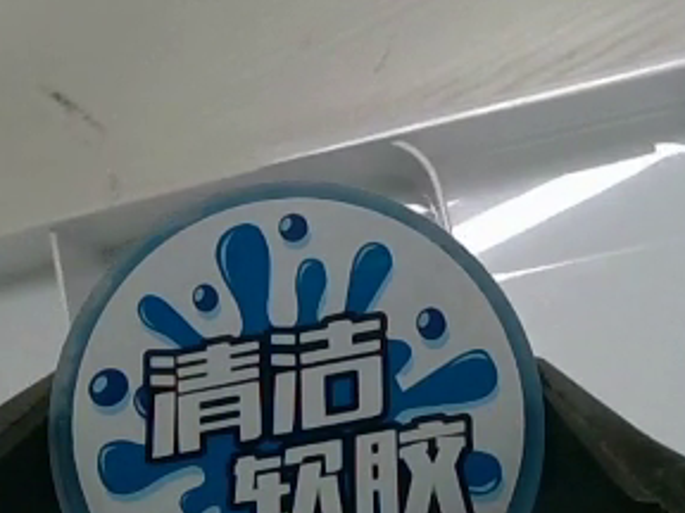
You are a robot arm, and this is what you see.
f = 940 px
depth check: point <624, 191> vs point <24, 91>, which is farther point <24, 91>
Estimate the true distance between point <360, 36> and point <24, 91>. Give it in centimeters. 10.9
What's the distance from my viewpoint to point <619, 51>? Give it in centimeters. 27.2
